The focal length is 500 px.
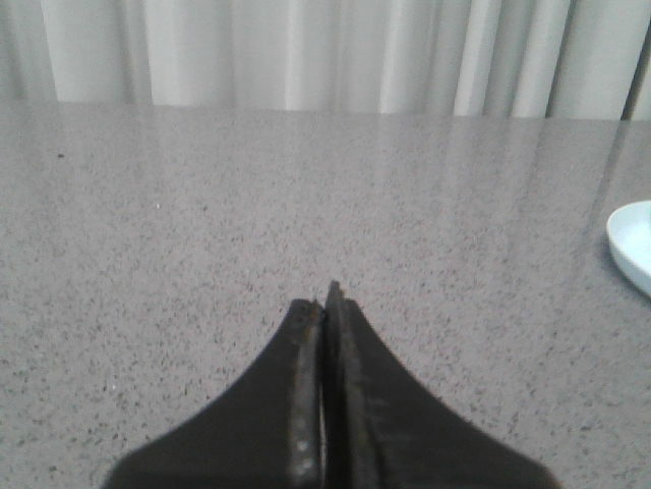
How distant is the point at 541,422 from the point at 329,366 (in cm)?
16.7

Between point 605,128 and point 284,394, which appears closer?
point 284,394

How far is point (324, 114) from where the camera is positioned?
68.5 cm

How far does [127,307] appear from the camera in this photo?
28.8 cm

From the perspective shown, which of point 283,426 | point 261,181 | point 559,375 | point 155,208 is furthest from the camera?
point 261,181

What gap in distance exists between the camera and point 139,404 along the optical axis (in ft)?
0.74

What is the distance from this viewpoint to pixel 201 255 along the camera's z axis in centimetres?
34.2

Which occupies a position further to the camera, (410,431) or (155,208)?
(155,208)

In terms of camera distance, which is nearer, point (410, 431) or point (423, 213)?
point (410, 431)

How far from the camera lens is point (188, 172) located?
1.557 feet

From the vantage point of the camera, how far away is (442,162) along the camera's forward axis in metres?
0.53

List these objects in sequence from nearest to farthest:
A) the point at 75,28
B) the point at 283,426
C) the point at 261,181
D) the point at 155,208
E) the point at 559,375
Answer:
the point at 283,426
the point at 559,375
the point at 155,208
the point at 261,181
the point at 75,28

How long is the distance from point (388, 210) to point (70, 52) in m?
0.50

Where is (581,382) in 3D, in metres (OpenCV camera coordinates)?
(0.127, 0.080, 0.251)

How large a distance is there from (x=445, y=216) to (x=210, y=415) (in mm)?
363

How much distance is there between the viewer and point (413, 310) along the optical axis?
297mm

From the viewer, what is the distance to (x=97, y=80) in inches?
26.91

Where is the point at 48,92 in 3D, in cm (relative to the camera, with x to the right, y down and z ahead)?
(-37.8, -17.6, 68.4)

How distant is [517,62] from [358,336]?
70.5 centimetres

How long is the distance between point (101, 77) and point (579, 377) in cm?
66.9

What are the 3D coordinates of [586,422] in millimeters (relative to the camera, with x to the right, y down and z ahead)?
(118, 91, 228)

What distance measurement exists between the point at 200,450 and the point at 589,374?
9.88 inches

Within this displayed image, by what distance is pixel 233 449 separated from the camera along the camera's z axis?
0.199 ft
